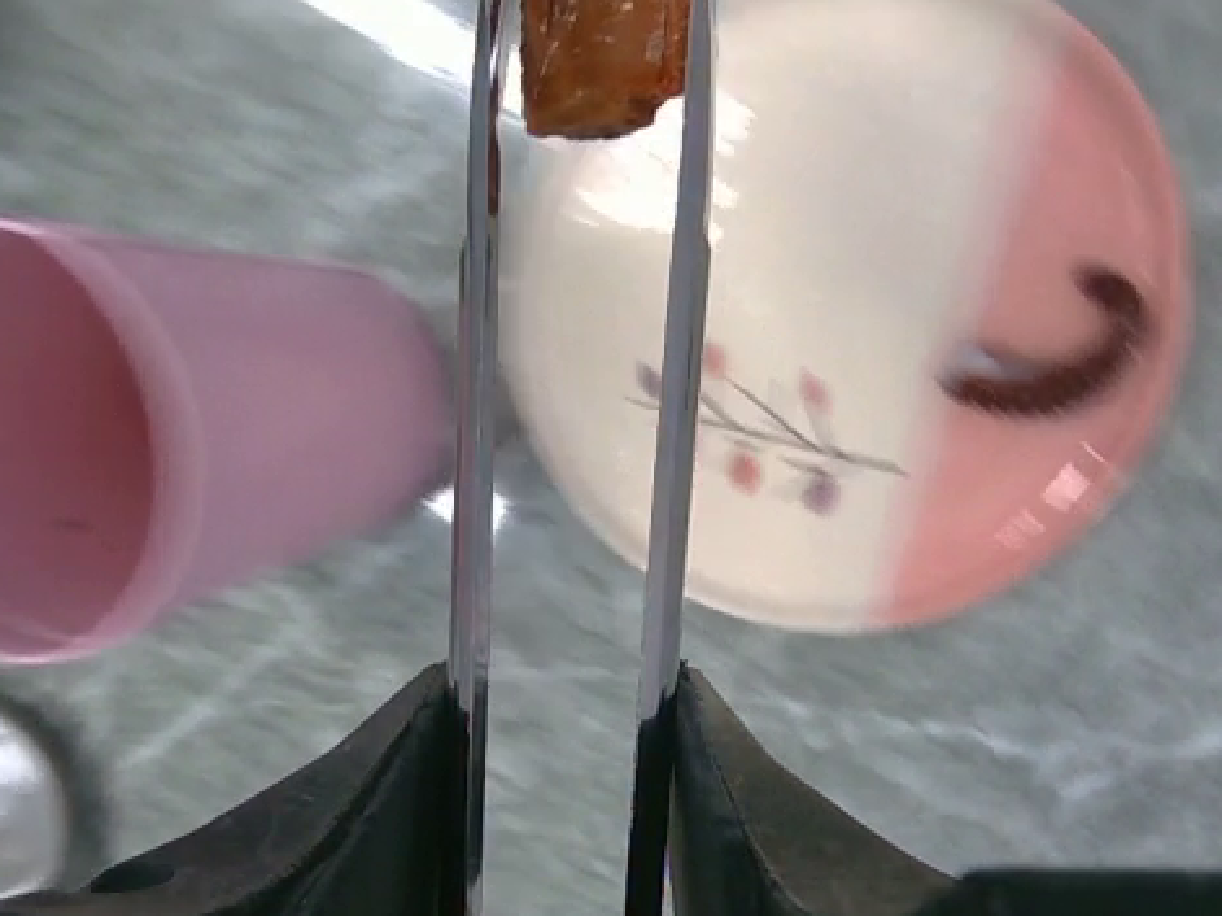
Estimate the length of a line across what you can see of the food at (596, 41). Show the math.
True size ≈ 2.2 cm
Endpoints: (522, 41), (686, 41)
Apparent size = 686 - 522 = 164 px
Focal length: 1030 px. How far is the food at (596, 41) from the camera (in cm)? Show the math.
Distance from the camera = focal length · true size / apparent size = 1030 · 2.2 / 164 = 13.8 cm
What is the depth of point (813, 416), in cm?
33.7
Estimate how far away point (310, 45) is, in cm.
35.6
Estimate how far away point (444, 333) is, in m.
0.368
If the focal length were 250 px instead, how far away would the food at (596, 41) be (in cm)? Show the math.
Distance from the camera = focal length · true size / apparent size = 250 · 2.2 / 164 = 3.4 cm
